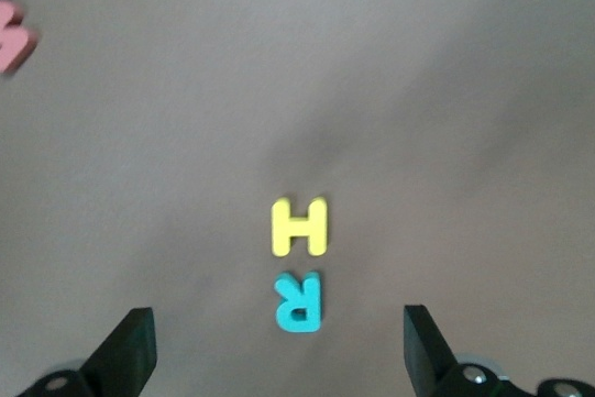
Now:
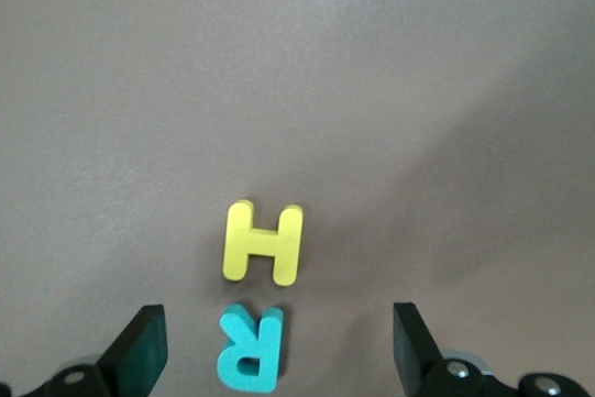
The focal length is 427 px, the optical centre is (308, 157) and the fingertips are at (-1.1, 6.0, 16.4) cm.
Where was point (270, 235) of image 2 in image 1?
[304, 221]
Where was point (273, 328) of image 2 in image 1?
[313, 286]
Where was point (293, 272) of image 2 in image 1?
[323, 245]
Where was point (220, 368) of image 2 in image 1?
[278, 319]
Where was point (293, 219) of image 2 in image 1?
[319, 209]
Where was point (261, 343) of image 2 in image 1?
[306, 298]
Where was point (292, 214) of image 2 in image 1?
[318, 205]
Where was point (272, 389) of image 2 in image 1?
[317, 328]
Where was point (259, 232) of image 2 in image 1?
[295, 220]
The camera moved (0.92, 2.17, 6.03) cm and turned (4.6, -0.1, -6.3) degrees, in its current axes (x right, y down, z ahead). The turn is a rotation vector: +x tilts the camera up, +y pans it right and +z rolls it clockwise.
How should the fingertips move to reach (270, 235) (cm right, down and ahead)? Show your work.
Match in image 1: (304, 221)
Lens distortion: small
Without the rotation = (304, 221) rotated by (-4.6, 0.1, 6.3) degrees = (296, 256)
Shift in x = 296 − 270 = 26 px
Pixels from centre = 296 − 308 = -12 px
Depth = (focal length × move right − pixels from centre × move ahead) / shift = (427 × 0.92 − (-12) × 6.03) / 26 = (392.84 − (-72.36)) / 26 = 465.2 / 26 = 17.9 cm
Right of the camera = (x − centre x) × depth / focal length = (270 − 308) × 17.9 / 427 = -1.6 cm
Down from the camera = (y − centre y) × depth / focal length = (235 − 157) × 17.9 / 427 = 3.3 cm
From the fingertips = (right, down, depth) − fingertips = (-1.6, 3.3, 17.9) − (-1.1, 6.0, 16.4) = (-0.5, -2.7, 1.5) cm
Is that point where the fingertips would close? no
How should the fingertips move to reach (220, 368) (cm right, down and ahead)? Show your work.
Match in image 1: (278, 319)
Lens distortion: small
Without the rotation = (278, 319) rotated by (-4.6, 0.1, 6.3) degrees = (258, 355)
Shift in x = 258 − 220 = 38 px
Pixels from centre = 258 − 308 = -50 px
Depth = (focal length × move right − pixels from centre × move ahead) / shift = (427 × 0.92 − (-50) × 6.03) / 38 = (392.84 − (-301.5)) / 38 = 694.34 / 38 = 18.3 cm
Right of the camera = (x − centre x) × depth / focal length = (220 − 308) × 18.3 / 427 = -3.8 cm
Down from the camera = (y − centre y) × depth / focal length = (368 − 157) × 18.3 / 427 = 9.0 cm
From the fingertips = (right, down, depth) − fingertips = (-3.8, 9.0, 18.3) − (-1.1, 6.0, 16.4) = (-2.7, 3.0, 1.9) cm
Is that point where the fingertips would close? no
